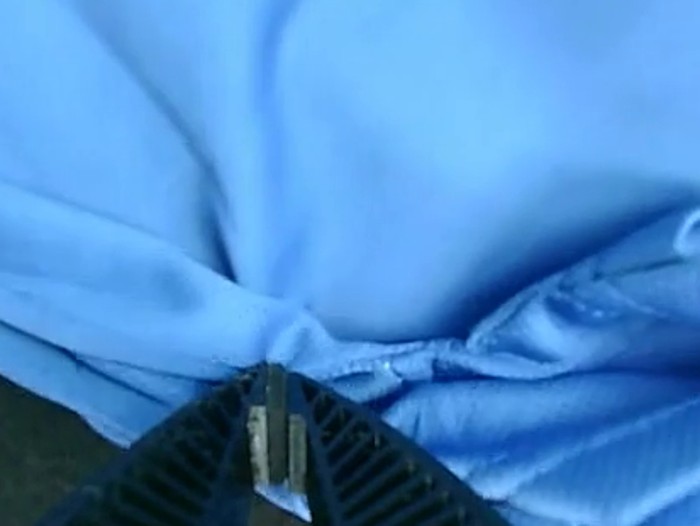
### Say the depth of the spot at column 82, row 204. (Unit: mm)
~130 mm.

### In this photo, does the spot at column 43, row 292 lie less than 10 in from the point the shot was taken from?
Yes.

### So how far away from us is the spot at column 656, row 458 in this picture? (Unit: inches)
~5 in.

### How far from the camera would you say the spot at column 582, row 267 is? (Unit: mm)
~129 mm.

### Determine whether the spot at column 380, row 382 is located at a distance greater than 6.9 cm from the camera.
Yes.

